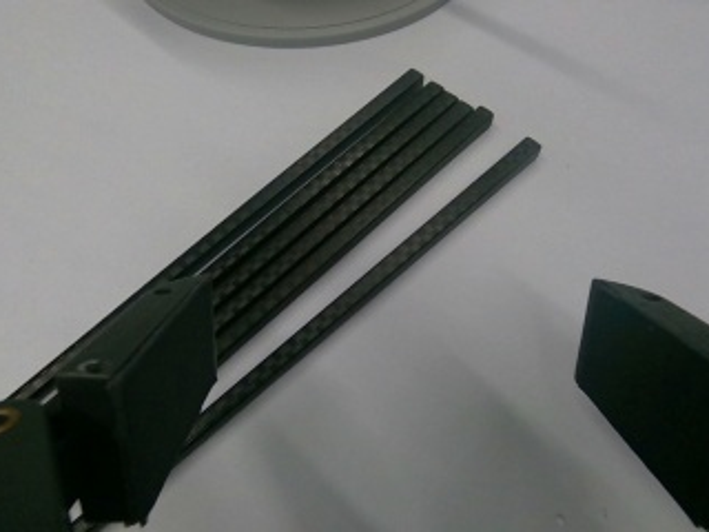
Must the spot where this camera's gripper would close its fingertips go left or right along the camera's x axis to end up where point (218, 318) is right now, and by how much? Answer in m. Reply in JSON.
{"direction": "left", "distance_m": 0.043}

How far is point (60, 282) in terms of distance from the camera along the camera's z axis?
0.134m

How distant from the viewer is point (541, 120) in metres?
0.164

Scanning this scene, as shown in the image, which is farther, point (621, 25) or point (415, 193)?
point (621, 25)

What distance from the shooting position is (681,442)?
7.1 cm

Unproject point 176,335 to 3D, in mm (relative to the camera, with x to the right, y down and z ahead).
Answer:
(-29, 11, 77)

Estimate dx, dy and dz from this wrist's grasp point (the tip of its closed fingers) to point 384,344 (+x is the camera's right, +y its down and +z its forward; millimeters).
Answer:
(0, 12, 14)

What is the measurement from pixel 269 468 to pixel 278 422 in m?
0.011

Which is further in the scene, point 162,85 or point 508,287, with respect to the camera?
point 162,85

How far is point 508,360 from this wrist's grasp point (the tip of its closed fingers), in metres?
0.038

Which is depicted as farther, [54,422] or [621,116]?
[621,116]

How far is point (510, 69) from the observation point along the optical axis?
0.579 feet

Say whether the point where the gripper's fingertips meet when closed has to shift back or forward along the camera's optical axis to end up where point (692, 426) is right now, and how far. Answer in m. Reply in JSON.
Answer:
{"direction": "back", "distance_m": 0.044}

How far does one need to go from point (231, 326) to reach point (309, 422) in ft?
0.104

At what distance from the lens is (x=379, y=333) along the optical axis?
12.7 centimetres

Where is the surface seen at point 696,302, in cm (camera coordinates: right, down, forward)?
(9.4, 1.0, 13.2)

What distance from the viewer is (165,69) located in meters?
0.176

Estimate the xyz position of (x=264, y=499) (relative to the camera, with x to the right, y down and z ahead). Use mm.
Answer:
(-20, 53, 109)

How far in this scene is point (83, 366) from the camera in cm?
6.1

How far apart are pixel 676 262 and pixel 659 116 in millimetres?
59

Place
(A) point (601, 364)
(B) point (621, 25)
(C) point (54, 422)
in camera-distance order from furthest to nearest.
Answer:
1. (B) point (621, 25)
2. (A) point (601, 364)
3. (C) point (54, 422)

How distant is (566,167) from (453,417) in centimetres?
8.9

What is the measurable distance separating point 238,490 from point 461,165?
0.372ft

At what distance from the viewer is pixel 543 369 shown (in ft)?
0.403

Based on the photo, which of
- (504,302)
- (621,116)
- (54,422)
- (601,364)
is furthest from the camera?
(621,116)

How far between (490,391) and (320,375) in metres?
0.043

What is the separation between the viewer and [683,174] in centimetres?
15.3
